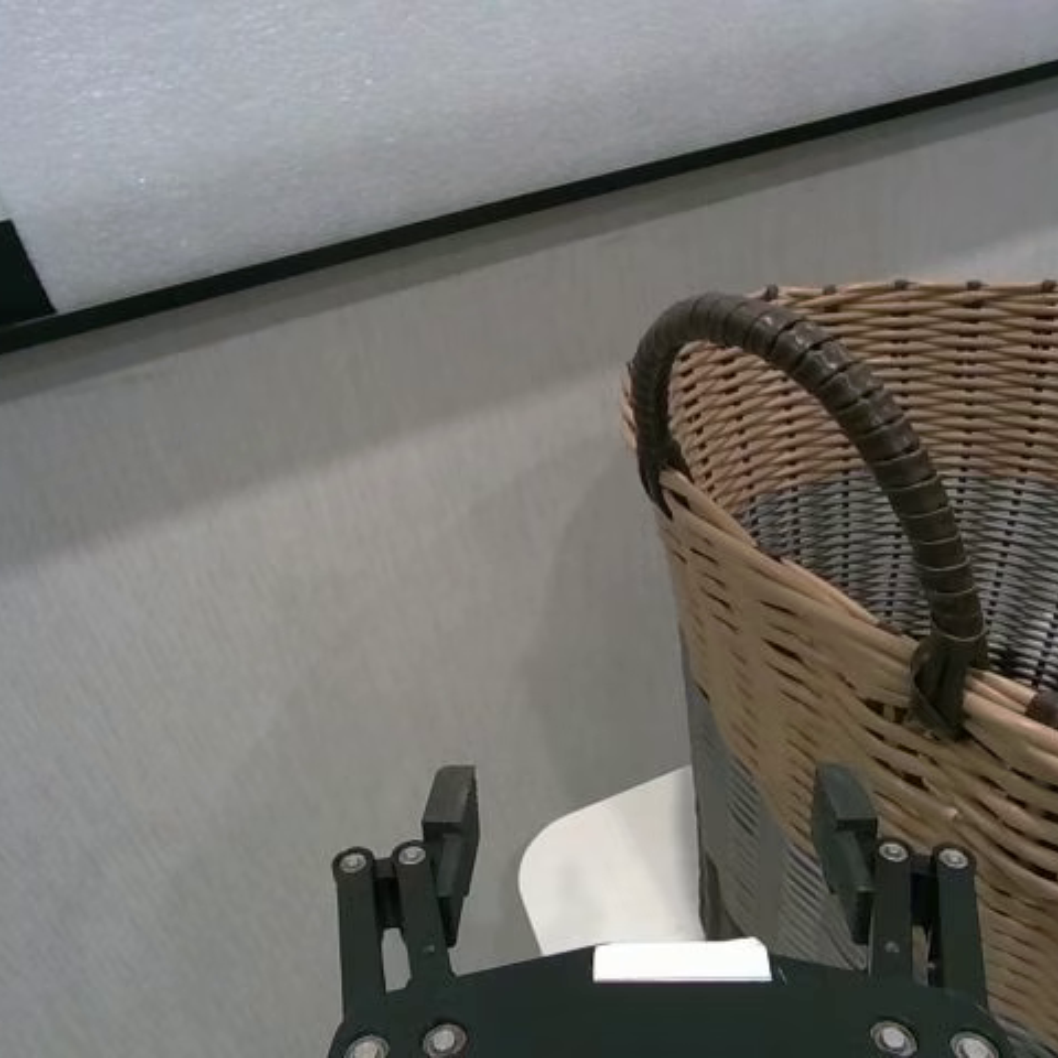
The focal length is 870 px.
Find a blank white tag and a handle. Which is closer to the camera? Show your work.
Blank white tag: at (673, 959), depth ≈ 11.0 cm
Handle: at (790, 342), depth ≈ 19.6 cm
Compare the depths: 11.0 < 19.6
Closer: blank white tag
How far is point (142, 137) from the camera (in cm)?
41.6
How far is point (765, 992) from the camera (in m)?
0.10
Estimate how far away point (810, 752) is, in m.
0.29
